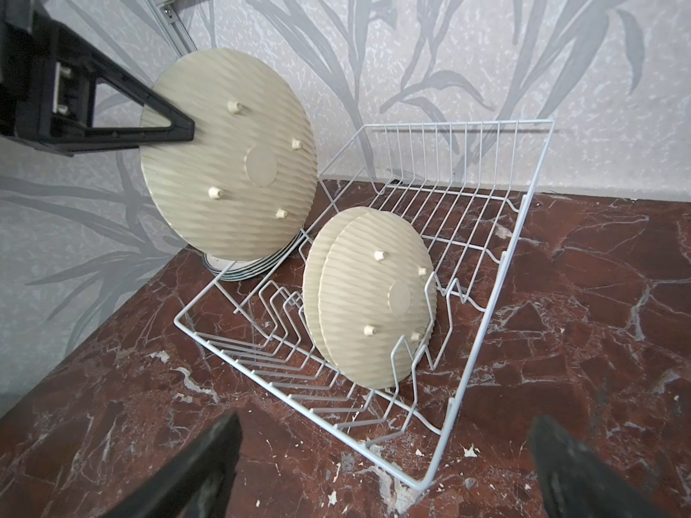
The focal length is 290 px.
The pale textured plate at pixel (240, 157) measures 0.132 m across.
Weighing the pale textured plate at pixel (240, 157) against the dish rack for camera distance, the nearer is the pale textured plate.
